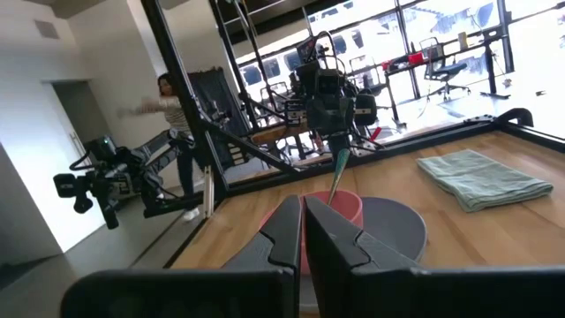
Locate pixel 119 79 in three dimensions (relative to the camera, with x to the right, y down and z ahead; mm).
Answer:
(-2479, -1195, 4384)

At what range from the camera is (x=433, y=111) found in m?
3.783

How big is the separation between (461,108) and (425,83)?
28.38 inches

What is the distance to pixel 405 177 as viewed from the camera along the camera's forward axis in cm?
58.8

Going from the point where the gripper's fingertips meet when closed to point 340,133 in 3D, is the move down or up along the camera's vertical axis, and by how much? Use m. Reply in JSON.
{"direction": "up", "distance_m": 0.063}

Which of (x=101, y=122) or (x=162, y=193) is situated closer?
(x=162, y=193)

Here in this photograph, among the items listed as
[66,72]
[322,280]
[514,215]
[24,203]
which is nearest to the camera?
[322,280]

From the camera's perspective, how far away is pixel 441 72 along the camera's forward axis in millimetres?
3944

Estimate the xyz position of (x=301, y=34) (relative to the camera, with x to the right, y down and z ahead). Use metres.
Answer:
(0.345, -2.041, 4.763)

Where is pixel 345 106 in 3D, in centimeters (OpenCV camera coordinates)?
(11.8, -9.3, 52.3)

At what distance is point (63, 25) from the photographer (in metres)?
4.140

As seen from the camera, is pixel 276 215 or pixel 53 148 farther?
pixel 53 148

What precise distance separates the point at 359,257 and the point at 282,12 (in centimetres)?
522.4

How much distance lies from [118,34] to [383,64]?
394.7cm

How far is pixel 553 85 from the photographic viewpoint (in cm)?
322.2

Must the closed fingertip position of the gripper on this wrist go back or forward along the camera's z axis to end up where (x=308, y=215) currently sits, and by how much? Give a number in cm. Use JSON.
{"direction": "back", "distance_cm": 1.9}

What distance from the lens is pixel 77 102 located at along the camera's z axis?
423.2cm

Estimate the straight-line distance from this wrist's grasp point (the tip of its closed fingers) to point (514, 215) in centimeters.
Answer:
40.4

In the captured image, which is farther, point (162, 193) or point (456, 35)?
point (456, 35)

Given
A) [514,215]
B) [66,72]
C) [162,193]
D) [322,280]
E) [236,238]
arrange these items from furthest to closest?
[66,72] → [162,193] → [236,238] → [514,215] → [322,280]

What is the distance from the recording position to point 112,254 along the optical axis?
2.964m

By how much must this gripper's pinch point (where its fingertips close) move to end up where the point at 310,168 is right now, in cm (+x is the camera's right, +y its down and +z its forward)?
(6.9, 1.0, 66.3)

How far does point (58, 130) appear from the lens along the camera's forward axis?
12.284ft

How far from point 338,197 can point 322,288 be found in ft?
1.158

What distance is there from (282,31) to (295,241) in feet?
16.987

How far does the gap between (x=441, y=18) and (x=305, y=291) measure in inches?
193.56

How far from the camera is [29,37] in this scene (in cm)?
365.8
